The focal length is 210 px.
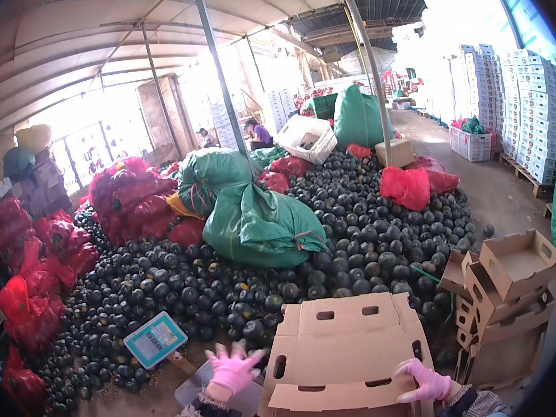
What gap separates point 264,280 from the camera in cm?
119.2

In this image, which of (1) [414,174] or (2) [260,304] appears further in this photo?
(1) [414,174]

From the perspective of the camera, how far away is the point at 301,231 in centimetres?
116.4

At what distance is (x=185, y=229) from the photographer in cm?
175.6

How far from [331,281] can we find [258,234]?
452 millimetres

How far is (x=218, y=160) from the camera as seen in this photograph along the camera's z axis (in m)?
1.569

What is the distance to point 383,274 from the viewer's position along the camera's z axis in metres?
0.968

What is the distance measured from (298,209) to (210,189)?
78.2 cm

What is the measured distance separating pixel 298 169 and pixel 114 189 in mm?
2126

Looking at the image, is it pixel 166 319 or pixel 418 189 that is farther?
pixel 418 189

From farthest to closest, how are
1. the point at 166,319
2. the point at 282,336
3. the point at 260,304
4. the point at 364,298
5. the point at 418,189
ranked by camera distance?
the point at 418,189, the point at 260,304, the point at 166,319, the point at 364,298, the point at 282,336

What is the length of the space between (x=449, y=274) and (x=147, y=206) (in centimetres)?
242.2

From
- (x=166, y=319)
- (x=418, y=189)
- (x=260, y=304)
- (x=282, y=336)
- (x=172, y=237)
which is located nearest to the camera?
(x=282, y=336)

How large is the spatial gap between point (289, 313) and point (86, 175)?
686.1 cm

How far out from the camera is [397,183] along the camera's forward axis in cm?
147.4

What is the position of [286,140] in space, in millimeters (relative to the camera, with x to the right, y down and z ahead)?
(109, -847, 2562)

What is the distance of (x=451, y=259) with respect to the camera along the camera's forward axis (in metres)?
0.783

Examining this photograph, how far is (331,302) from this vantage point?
0.629 m

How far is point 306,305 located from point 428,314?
1.843ft

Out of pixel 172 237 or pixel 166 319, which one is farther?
pixel 172 237

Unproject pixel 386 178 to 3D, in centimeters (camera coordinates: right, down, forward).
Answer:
(86.6, -22.6, 153.7)

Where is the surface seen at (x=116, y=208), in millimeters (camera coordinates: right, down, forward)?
(-1775, 22, 1860)

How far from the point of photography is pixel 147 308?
99.3cm
